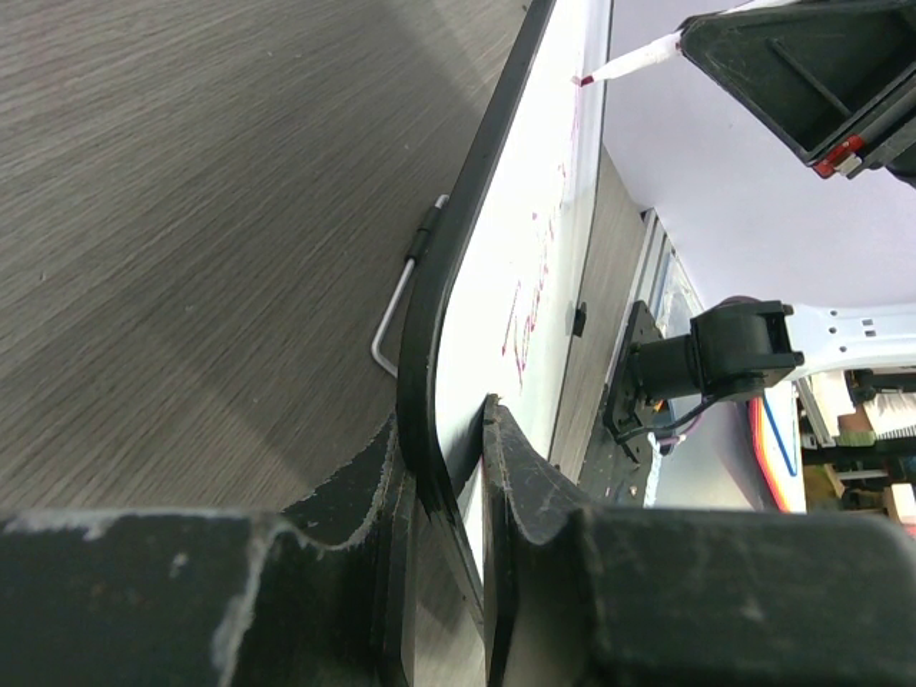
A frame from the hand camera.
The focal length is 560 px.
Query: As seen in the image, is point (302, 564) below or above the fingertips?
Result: In the image, point (302, 564) is below the fingertips.
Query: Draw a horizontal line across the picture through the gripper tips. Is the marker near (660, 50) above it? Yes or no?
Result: Yes.
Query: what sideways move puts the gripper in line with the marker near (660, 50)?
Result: 0.096m to the right to line up with the marker near (660, 50).
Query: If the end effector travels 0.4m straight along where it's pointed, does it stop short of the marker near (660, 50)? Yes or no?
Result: no
